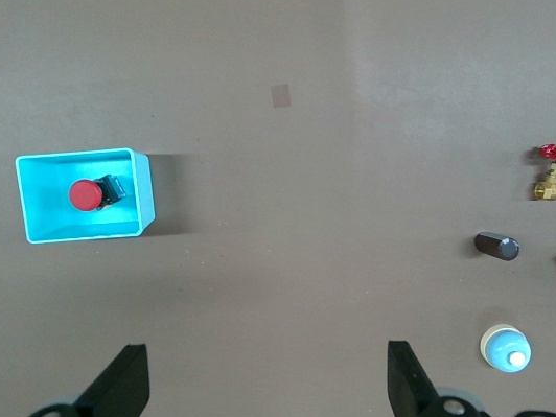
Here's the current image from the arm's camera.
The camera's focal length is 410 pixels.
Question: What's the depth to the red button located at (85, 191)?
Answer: 483 mm

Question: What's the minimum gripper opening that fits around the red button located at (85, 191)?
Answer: 39 mm

